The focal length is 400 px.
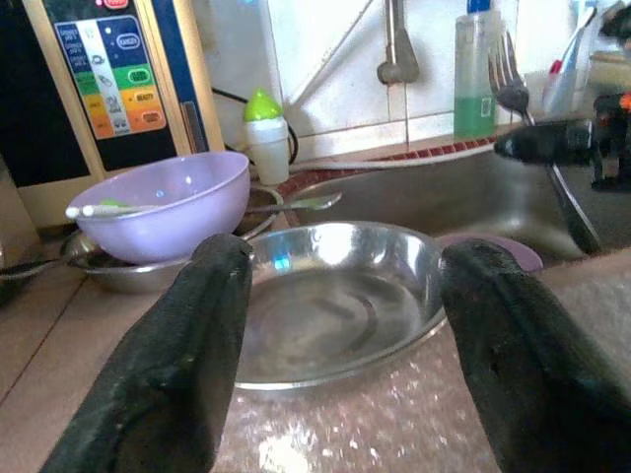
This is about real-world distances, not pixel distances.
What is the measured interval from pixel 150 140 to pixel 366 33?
34.5 cm

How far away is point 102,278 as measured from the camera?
0.904 ft

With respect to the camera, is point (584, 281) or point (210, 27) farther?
point (210, 27)

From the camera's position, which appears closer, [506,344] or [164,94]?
[506,344]

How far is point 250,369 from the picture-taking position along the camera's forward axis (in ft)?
0.677

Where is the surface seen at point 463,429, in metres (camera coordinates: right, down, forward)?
(0.061, 0.077, 0.159)

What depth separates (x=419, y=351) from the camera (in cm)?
20.2

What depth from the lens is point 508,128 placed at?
2.051 ft

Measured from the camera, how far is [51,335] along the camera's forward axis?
264mm

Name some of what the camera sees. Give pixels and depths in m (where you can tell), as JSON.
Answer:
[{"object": "lilac plastic bowl", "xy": [163, 202]}, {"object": "shallow round steel bowl", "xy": [335, 295], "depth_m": 0.259}]

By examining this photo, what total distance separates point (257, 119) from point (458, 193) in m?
0.303

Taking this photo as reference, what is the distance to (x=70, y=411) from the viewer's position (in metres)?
0.201

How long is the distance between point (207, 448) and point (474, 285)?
0.060m

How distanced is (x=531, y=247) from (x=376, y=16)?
39.1cm

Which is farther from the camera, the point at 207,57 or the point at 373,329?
the point at 207,57

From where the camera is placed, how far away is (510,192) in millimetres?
579

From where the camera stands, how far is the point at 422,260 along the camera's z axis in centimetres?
24.2

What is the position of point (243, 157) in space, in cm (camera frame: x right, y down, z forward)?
(-6.1, -7.0, 34.4)
